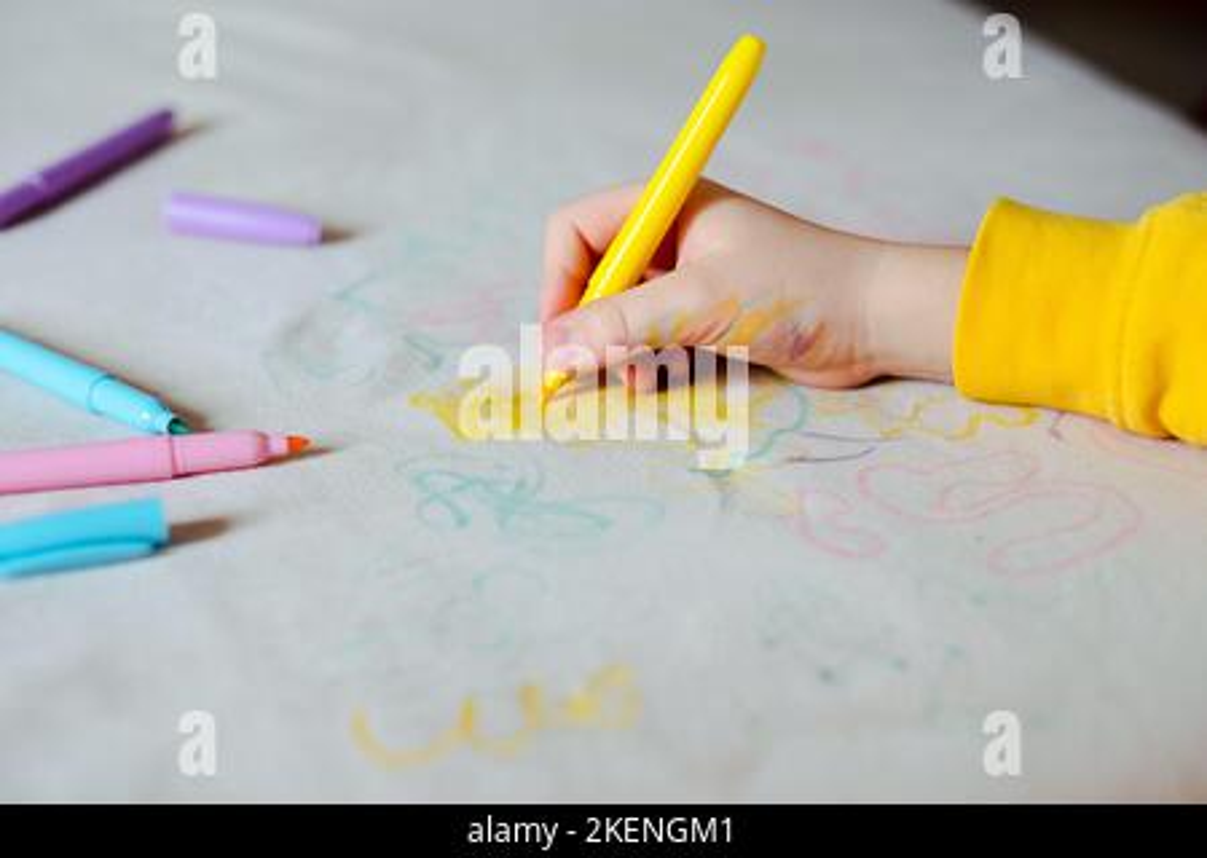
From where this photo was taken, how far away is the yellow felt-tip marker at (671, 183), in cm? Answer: The camera is 62.1cm from the yellow felt-tip marker at (671, 183).
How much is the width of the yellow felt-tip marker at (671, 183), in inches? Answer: Around 0.4in, I'd say.
